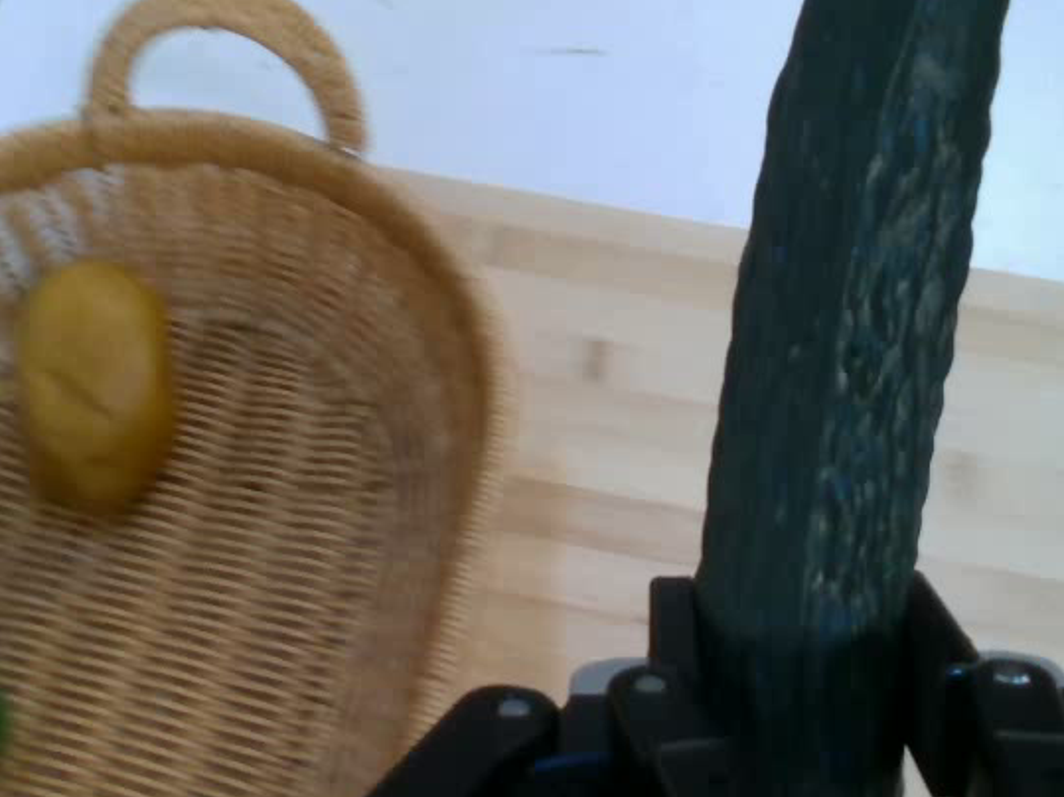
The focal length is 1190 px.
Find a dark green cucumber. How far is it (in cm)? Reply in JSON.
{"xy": [845, 358], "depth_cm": 15.2}
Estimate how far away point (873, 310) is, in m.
0.151
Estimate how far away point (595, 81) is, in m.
0.570
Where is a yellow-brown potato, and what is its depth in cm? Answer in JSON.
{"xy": [93, 385], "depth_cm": 40.8}
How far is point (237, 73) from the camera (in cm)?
57.6
